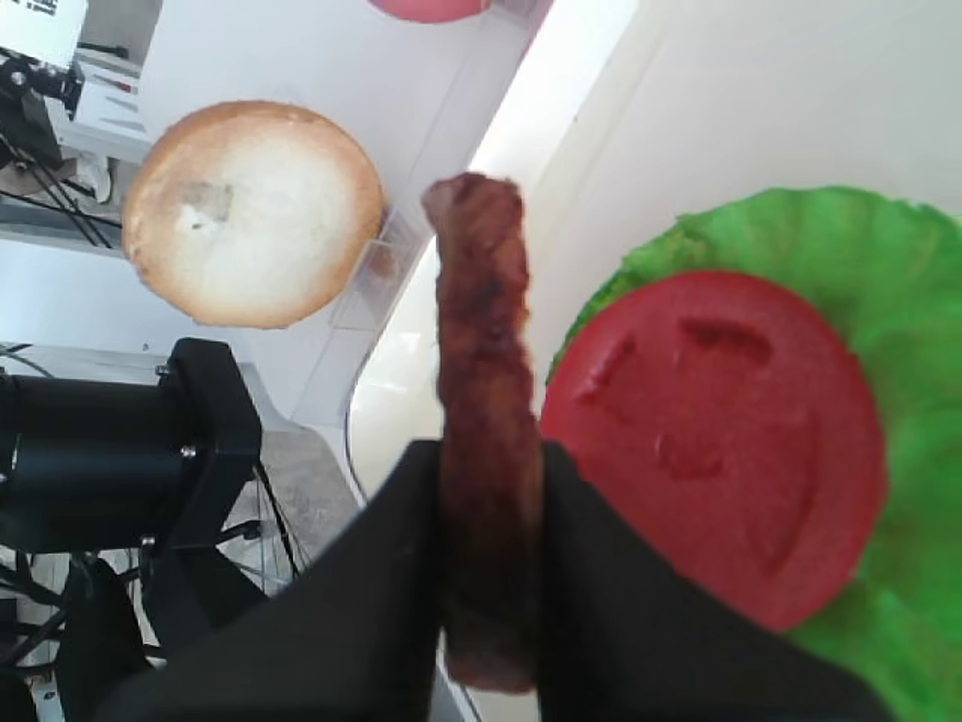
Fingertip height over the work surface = 3.6 in.
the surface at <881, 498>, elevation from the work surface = 1.1 in.
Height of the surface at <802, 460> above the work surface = 1.2 in.
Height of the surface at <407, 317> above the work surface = 0.8 in.
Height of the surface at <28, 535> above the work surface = 3.5 in.
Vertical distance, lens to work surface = 6.9 in.
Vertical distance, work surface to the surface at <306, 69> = 0.0 in.
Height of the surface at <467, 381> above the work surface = 4.5 in.
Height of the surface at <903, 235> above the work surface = 0.9 in.
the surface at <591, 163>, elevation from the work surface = 0.0 in.
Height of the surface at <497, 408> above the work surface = 4.4 in.
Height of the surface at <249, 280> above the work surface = 2.2 in.
